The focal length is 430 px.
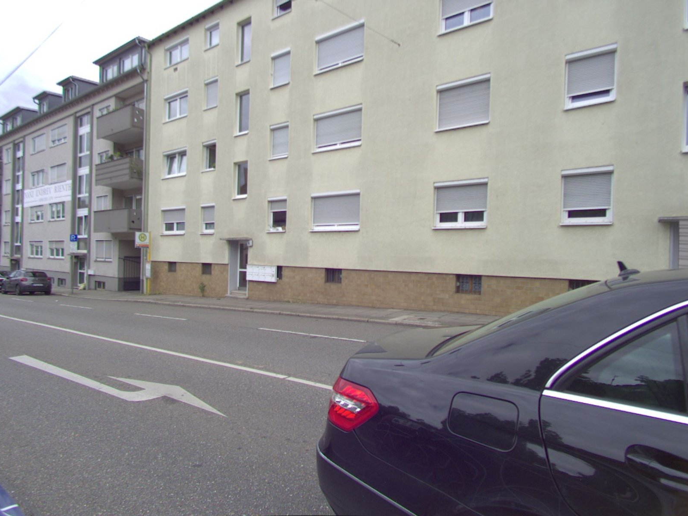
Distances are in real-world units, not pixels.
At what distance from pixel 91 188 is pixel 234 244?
1466 cm

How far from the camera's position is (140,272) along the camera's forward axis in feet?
85.7

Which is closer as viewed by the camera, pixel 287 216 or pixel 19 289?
pixel 287 216

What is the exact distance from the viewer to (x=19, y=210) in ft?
118

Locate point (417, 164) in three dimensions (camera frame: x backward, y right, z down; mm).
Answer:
(-13694, 2296, -2857)

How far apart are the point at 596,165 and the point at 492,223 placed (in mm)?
2759

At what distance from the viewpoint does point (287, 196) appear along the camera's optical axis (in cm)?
1687

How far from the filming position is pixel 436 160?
13.4 metres

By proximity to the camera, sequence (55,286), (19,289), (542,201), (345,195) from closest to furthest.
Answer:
(542,201), (345,195), (19,289), (55,286)

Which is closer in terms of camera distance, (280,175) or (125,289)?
(280,175)

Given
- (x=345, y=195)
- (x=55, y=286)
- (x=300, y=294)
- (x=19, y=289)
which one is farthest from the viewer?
(x=55, y=286)

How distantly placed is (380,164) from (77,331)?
10039 millimetres

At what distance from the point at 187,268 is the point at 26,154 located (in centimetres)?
2508

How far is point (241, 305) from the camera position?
16471mm

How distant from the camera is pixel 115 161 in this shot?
23.3m

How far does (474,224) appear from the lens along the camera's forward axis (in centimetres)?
1281

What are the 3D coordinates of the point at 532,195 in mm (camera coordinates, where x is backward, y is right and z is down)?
(-11800, 5003, -1607)

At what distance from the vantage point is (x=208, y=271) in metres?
19.8

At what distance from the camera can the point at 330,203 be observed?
15804 mm

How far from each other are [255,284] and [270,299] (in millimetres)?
1113

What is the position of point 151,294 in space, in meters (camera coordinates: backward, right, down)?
(-22.62, -10.45, 1.94)

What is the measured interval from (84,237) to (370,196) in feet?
74.3

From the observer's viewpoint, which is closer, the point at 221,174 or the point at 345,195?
the point at 345,195
